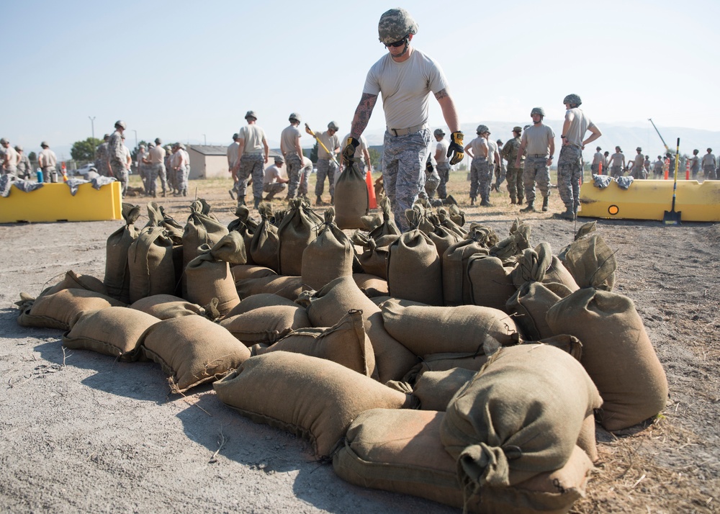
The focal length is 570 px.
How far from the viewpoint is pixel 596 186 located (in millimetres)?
11180

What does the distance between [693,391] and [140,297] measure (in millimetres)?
3551

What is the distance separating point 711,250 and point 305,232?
5822 mm

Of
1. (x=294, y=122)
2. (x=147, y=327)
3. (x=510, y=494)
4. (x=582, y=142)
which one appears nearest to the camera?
(x=510, y=494)

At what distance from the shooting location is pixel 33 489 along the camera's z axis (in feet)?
6.98

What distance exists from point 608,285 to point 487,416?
138 cm

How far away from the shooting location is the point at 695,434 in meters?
2.52

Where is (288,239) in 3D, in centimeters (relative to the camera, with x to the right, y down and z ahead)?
(-55, -14, 438)

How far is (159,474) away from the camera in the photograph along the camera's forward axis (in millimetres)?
2201

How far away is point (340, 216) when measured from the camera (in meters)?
5.74

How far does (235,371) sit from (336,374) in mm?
621

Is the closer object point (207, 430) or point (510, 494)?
point (510, 494)

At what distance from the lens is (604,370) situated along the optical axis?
2.52 meters

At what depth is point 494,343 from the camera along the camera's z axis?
2582 millimetres

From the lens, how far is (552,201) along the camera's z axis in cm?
1622

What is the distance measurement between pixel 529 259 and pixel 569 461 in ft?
4.73

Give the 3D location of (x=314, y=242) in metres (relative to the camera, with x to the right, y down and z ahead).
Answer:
(-0.31, -0.10, 3.86)

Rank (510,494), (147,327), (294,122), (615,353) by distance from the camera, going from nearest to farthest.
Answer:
(510,494) < (615,353) < (147,327) < (294,122)

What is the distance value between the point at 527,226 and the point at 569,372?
5.37ft

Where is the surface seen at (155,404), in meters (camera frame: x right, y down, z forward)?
(-1.01, 0.73, 2.79)

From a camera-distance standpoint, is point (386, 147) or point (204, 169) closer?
point (386, 147)

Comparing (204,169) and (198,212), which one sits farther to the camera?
(204,169)

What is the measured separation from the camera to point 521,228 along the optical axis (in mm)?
3611
